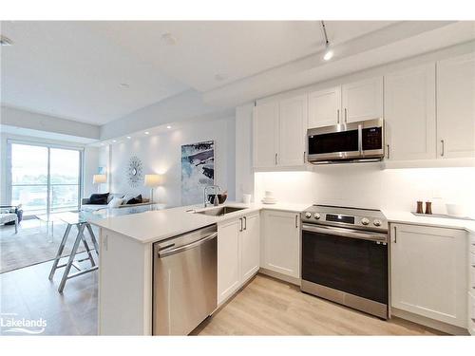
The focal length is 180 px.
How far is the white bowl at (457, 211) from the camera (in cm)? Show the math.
Opposite edges: (446, 210), (464, 212)
Actual span ≈ 18.2 cm
Span in pixels = sqrt((464 - 446)^2 + (212 - 210)^2) = 18 px
Depth = focal length * actual span / span in pixels = 180 * 18.2 / 18 = 182.0 cm
